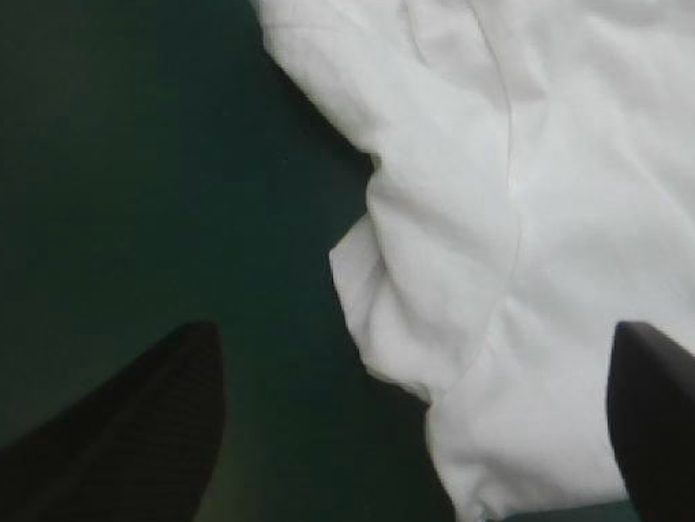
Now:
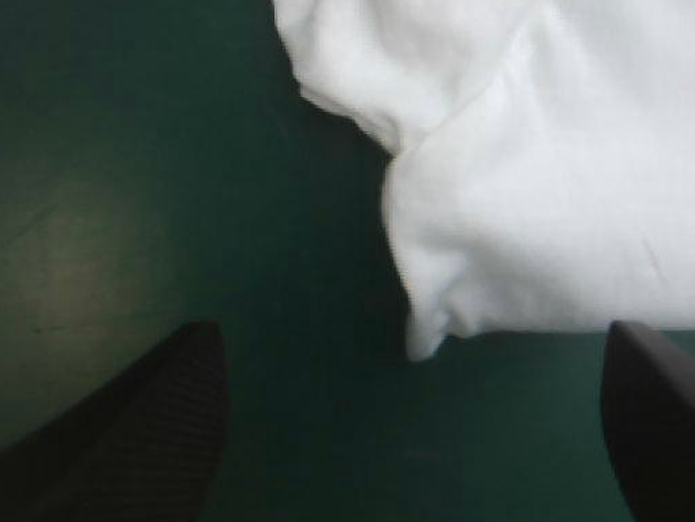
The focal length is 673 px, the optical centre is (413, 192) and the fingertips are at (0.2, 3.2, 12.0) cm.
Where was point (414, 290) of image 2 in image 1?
[454, 494]
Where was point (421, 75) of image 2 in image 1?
[438, 352]
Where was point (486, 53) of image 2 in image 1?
[474, 334]
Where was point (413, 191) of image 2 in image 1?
[443, 429]
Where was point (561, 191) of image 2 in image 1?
[539, 414]
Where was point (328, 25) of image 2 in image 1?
[377, 327]
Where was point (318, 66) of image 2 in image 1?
[375, 353]
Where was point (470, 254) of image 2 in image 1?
[486, 465]
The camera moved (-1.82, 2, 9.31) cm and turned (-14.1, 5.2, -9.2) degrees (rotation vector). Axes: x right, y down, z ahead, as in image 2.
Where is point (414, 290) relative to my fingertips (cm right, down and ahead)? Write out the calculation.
Same point in image 1: (454, 494)
Lens distortion: small
With the camera's turn undone = (454, 494) rotated by (14.1, -5.2, 9.2) degrees = (359, 310)
Shift in x = 359 − 414 = -55 px
Pixels from centre = 359 − 413 = -54 px
Depth = (focal length × move right − pixels from centre × move ahead) ÷ shift = (673 × (-1.82) − (-54) × 9.31) ÷ (-55) = (-1224.86 − (-502.74)) ÷ (-55) = -722.12 ÷ (-55) = 13.1 cm
Right of the camera = (x − centre x) × depth ÷ focal length = (414 − 413) × 13.1 ÷ 673 = 0.0 cm
Down from the camera = (y − centre y) × depth ÷ focal length = (290 − 192) × 13.1 ÷ 673 = 1.9 cm
Offset = (right, down, depth) − fingertips = (0.0, 1.9, 13.1) − (0.2, 3.2, 12.0) = (-0.2, -1.3, 1.1) cm
Between the fingers? maybe
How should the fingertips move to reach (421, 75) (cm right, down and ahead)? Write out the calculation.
Same point in image 1: (438, 352)
Lens distortion: small
With the camera's turn undone = (438, 352) rotated by (14.1, -5.2, 9.2) degrees = (365, 181)
Shift in y = 181 − 75 = 106 px
Pixels from centre = 181 − 192 = -11 px
Depth = (focal length × move down − pixels from centre × move ahead) ÷ shift = (673 × 2 − (-11) × 9.31) ÷ 106 = (1346 − (-102.41)) ÷ 106 = 1448.41 ÷ 106 = 13.7 cm
Right of the camera = (x − centre x) × depth ÷ focal length = (421 − 413) × 13.7 ÷ 673 = 0.2 cm
Down from the camera = (y − centre y) × depth ÷ focal length = (75 − 192) × 13.7 ÷ 673 = -2.4 cm
Offset = (right, down, depth) − fingertips = (0.2, -2.4, 13.7) − (0.2, 3.2, 12.0) = (0.0, -5.6, 1.7) cm
Between the fingers? no
